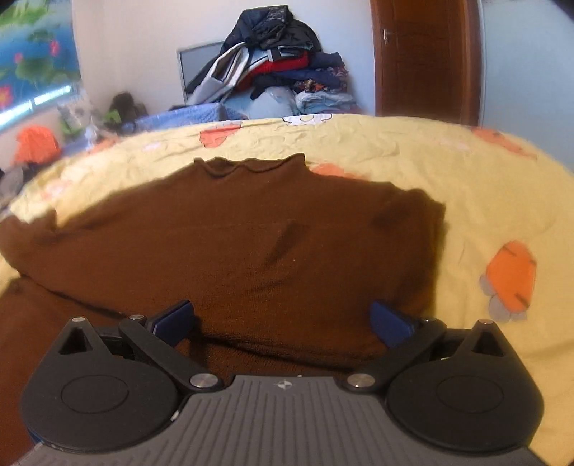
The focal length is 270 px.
The brown wooden door located at [427, 57] is further than the point at [296, 311] by how much? I need it in centimetres. Just the number.
Answer:
145.6
How far from the camera would you say the brown knit sweater located at [250, 243] is? I need it in centimetres. Just the number.
Answer:
19.5
For the log: distance between the brown wooden door located at [427, 57] and the brown knit sweater located at [250, 243]? I need it in centimetres. Just the number.
Answer:
240.2
How far away does the point at [176, 282] sit from the point where this was shot? I need it in centimetres. Just the number.
Answer:
17.1
Is the point at [156, 99] nearer to the camera than the yellow carrot-print bedsheet located at [484, 200], or the other way round?
Answer:
yellow carrot-print bedsheet located at [484, 200]
